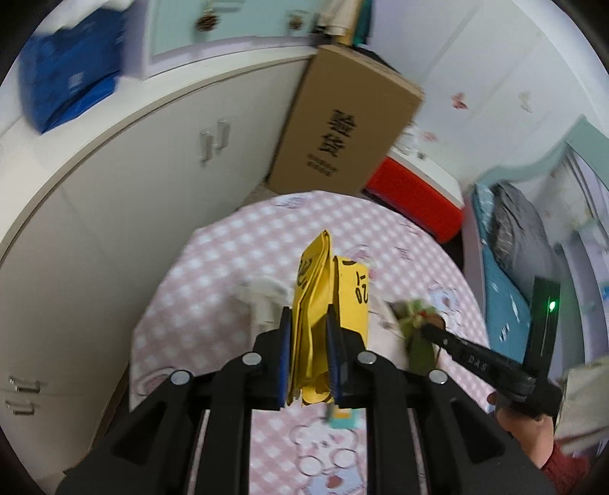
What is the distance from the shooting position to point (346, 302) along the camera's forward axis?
0.428 ft

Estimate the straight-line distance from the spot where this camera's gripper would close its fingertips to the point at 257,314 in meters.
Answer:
0.083

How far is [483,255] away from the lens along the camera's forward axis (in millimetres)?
1040

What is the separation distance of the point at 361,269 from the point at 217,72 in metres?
0.510

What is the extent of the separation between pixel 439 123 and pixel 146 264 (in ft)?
5.654

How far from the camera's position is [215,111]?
44.9 centimetres

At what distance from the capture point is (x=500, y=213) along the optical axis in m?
1.088

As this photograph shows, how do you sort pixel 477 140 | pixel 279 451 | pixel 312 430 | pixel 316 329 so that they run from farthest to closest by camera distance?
pixel 477 140
pixel 312 430
pixel 279 451
pixel 316 329

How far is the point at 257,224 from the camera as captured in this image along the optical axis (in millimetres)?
298

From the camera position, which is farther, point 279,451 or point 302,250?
point 302,250

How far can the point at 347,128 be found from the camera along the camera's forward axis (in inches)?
33.31

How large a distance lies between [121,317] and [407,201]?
1.550 metres

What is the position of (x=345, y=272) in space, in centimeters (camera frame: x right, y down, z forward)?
(2.3, 1.0, 13.8)

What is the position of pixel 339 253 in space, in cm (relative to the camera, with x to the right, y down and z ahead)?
(4.6, -0.2, 32.0)

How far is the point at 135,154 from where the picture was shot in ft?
0.994

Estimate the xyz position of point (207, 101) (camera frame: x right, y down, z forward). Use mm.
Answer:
(-215, -332, 397)

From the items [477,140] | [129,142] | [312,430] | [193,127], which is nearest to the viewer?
[312,430]

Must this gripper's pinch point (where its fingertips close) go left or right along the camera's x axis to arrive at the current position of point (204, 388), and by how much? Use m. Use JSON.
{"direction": "left", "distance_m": 0.035}

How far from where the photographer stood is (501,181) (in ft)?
3.900

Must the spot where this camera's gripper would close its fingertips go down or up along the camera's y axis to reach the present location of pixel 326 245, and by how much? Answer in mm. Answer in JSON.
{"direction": "up", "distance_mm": 40}

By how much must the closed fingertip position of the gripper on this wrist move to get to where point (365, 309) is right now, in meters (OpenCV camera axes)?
(0.036, -0.002, 0.006)

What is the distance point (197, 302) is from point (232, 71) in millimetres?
496

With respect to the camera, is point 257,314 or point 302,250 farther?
point 302,250

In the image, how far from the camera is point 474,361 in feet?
0.459

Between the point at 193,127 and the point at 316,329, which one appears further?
the point at 193,127

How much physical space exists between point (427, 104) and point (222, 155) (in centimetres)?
132.9

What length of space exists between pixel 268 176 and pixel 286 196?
3.220ft
